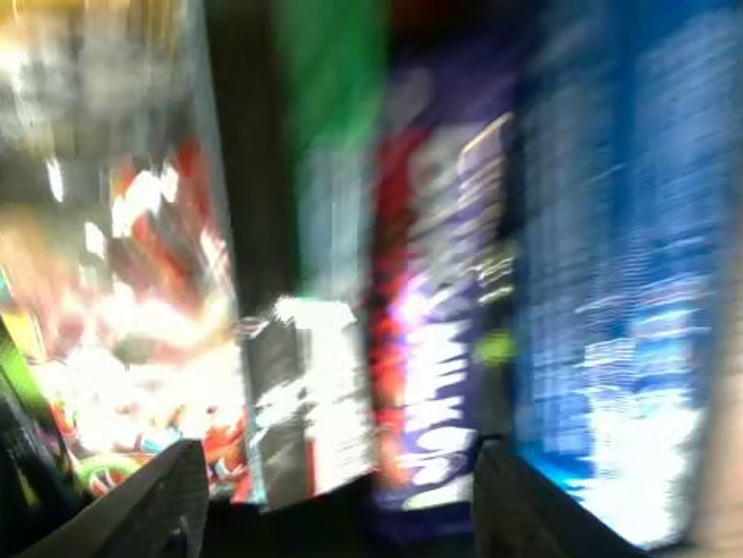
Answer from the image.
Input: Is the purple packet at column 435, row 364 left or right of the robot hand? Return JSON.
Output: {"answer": "right"}
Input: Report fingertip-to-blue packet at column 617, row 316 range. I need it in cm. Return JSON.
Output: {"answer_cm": 7.2}
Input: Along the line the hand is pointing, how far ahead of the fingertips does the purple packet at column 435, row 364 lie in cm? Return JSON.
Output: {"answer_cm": 3.3}
